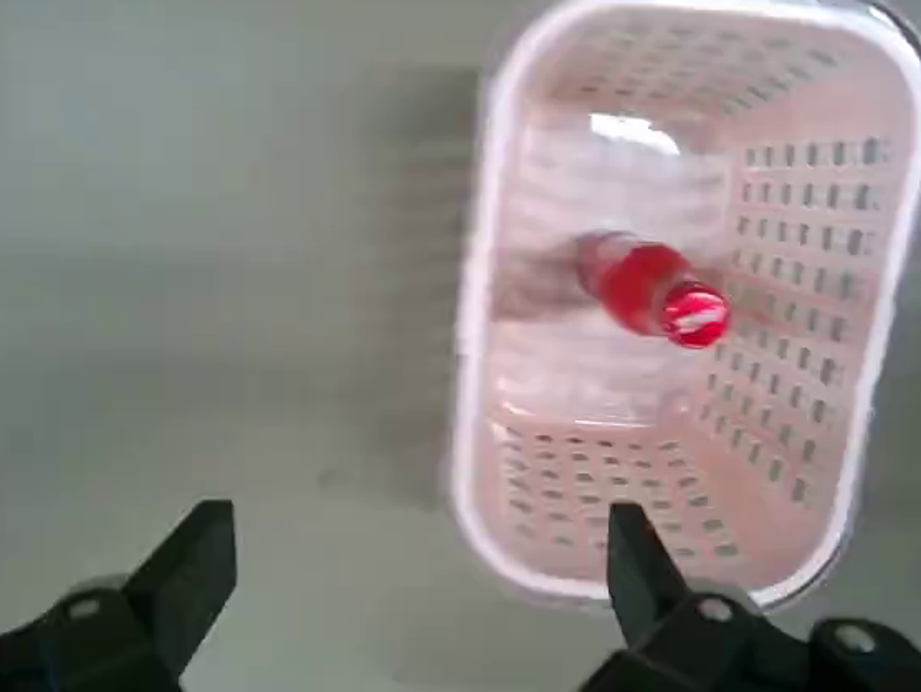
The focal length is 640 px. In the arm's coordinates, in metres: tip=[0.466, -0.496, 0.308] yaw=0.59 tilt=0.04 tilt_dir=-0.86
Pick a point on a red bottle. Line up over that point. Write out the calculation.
Red bottle: at (650, 287)
Going straight down, the gripper lands at: (452, 300)
Offset right in the picture ≈ 0.097 m
Offset up in the picture ≈ 0.032 m
Picture right, in the arm's axes = (cos(yaw), sin(yaw)) = (cos(0.59), sin(0.59)) = (0.831, 0.556)
Picture up, in the arm's axes = (-sin(yaw), cos(yaw)) = (-0.556, 0.831)
Move = offset right × picture right + offset up × picture up = 0.097 × (0.831, 0.556) + 0.032 × (-0.556, 0.831) = (0.063, 0.081) m
New position = tip + move = (0.466, -0.496) + (0.063, 0.081) = (0.529, -0.415) m
Distance to move = √(0.063² + 0.081²) = 0.103 m
Lined up already (within 0.02 m)? 0.103 ≥ 0.02, so no
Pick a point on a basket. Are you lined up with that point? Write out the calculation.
Basket: at (477, 379)
Going straight down, the gripper lands at: (452, 300)
Offset right in the picture ≈ 0.014 m
Offset up in the picture ≈ -0.011 m
Picture right, in the arm's axes = (cos(yaw), sin(yaw)) = (cos(0.59), sin(0.59)) = (0.831, 0.556)
Picture up, in the arm's axes = (-sin(yaw), cos(yaw)) = (-0.556, 0.831)
Move = offset right × picture right + offset up × picture up = 0.014 × (0.831, 0.556) + (-0.011) × (-0.556, 0.831) = (0.018, -0.001) m
New position = tip + move = (0.466, -0.496) + (0.018, -0.001) = (0.484, -0.497) m
Distance to move = √(0.018² + (-0.001)²) = 0.018 m
Lined up (within 0.02 m)? 0.018 < 0.02, so yes
